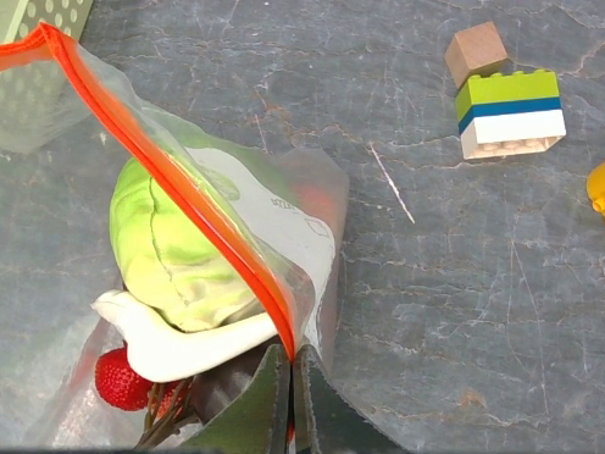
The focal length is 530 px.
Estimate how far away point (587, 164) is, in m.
0.398
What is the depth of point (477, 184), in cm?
39.4
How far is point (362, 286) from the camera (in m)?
0.384
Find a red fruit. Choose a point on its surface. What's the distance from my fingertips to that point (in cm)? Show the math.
Where the fingertips would meet: at (293, 354), depth ≈ 15.0 cm
Red fruit: at (123, 387), depth ≈ 28.8 cm
Forward = object depth - fingertip depth = 28.8 - 15.0 = 13.8 cm
Right of the fingertips ≈ -9.4 cm
Down from the fingertips ≈ 3.4 cm
Straight-line distance = √(forward² + right² + down²) = √(13.8² + (-9.4)² + 3.4²) = 17.0 cm
